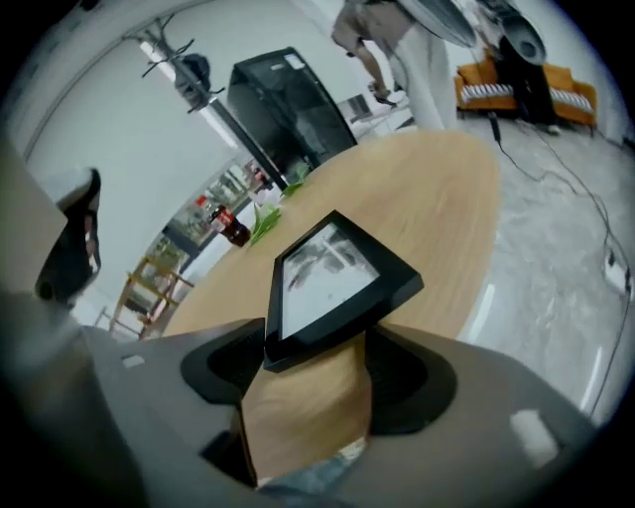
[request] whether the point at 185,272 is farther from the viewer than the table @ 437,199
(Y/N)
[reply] Y
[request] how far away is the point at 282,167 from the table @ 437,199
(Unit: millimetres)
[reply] 817 millimetres
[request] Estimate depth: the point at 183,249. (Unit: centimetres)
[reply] 110 centimetres
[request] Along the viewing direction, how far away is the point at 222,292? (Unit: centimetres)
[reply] 27 centimetres
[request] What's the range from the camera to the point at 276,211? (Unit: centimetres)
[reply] 34 centimetres
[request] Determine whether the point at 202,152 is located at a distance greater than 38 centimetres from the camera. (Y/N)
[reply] Y
